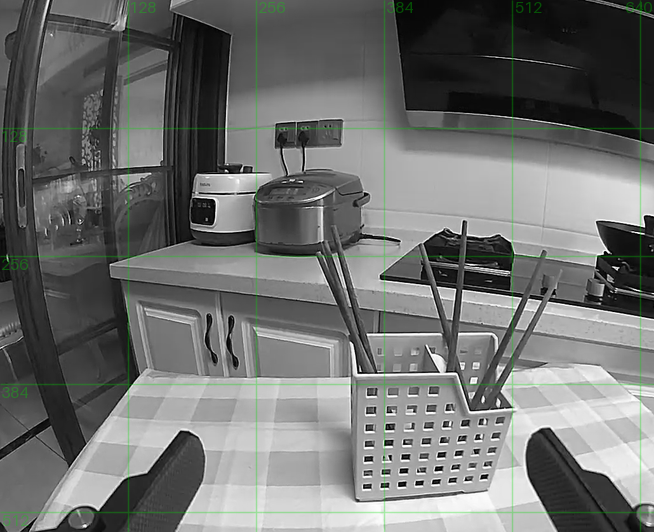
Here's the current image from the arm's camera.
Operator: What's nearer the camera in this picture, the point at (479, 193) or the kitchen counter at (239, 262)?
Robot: Looks like the kitchen counter at (239, 262).
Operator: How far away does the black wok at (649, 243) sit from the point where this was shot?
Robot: It's roughly 64.1 cm from the lens.
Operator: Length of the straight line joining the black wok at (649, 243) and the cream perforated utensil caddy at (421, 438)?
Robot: 73.4 cm
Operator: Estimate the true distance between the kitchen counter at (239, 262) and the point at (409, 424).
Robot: 72.0 cm
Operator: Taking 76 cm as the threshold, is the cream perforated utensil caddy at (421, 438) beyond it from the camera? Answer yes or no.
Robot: no
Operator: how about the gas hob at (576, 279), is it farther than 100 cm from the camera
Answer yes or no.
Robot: no
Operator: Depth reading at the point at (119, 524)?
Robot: Around 6.6 cm.
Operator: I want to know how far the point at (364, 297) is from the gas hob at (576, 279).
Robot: Approximately 53.0 cm.
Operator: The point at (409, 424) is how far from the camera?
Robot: It's about 30.8 cm away.
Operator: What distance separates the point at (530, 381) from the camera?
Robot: 54.9 cm or so.
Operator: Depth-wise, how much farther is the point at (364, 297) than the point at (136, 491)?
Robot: About 64.5 cm further away.
